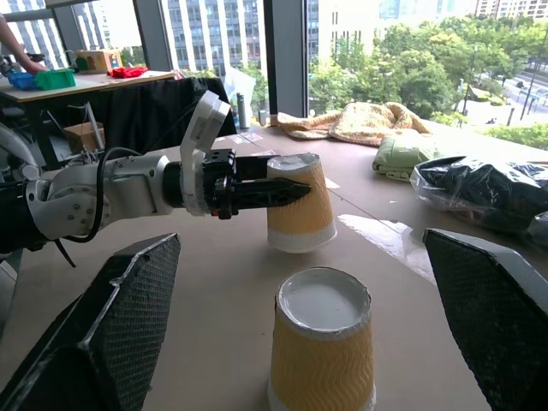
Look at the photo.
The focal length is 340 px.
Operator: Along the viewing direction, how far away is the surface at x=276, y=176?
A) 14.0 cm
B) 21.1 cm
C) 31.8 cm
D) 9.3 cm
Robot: C
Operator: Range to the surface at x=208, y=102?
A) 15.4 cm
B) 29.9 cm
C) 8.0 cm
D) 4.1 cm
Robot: B
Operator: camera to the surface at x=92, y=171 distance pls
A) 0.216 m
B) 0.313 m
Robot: B
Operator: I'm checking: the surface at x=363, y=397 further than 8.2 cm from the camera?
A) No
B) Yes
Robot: B
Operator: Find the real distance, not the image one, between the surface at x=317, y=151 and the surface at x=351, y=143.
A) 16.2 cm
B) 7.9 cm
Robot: B
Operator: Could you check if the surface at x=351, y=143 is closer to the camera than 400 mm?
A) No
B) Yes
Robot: A
